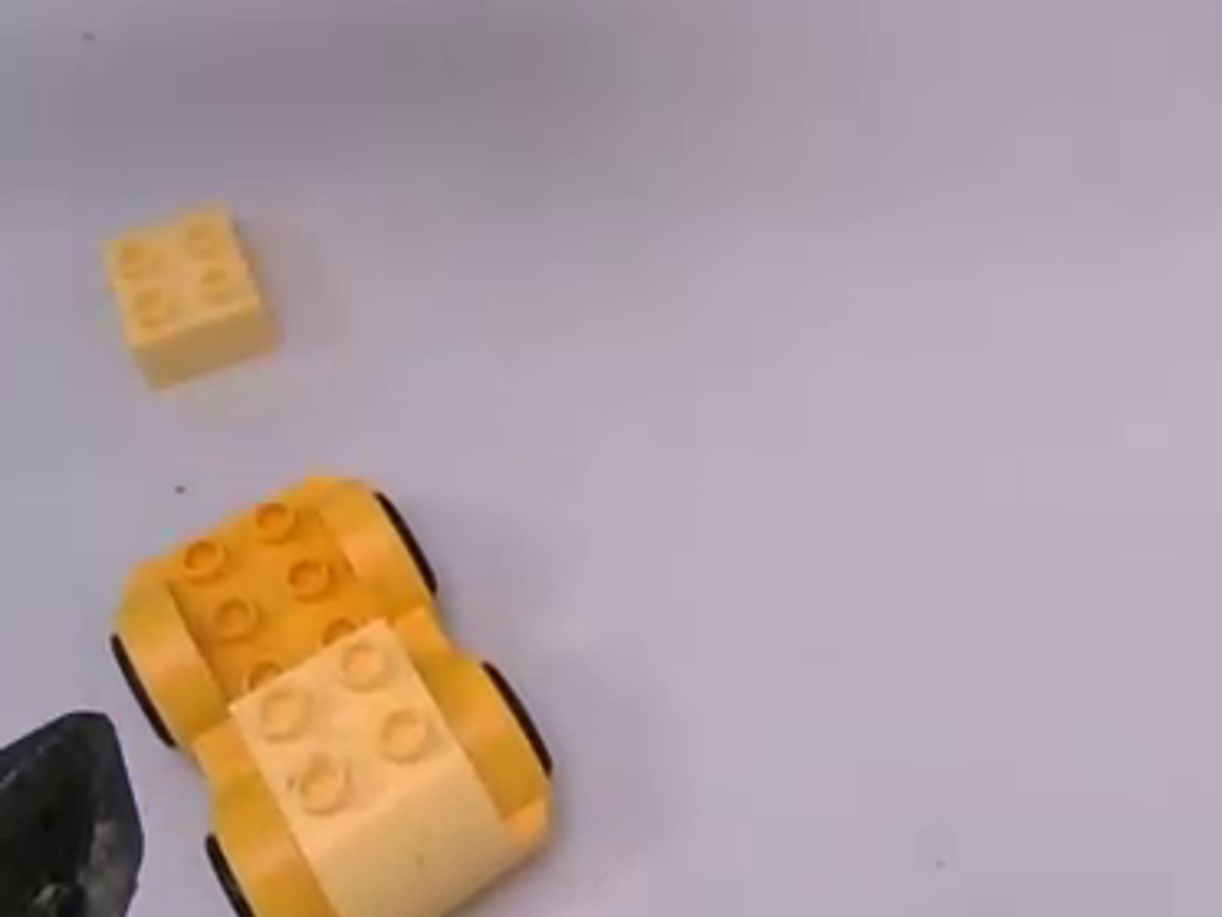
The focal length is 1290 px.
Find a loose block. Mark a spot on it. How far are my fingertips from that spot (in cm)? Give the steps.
Where the fingertips would meet: at (765, 780), depth ≈ 9.5 cm
Loose block: at (192, 297), depth ≈ 31.2 cm
Ahead = object depth - fingertip depth = 31.2 - 9.5 = 21.7 cm
Right of the fingertips ≈ -13.8 cm
Down from the fingertips ≈ -3.7 cm
Straight-line distance = √(ahead² + right² + down²) = √(21.7² + (-13.8)² + (-3.7)²) = 26.0 cm
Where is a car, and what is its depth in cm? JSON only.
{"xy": [333, 724], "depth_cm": 23.3}
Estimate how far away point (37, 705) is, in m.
0.270
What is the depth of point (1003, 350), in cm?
34.4
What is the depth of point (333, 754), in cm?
23.0
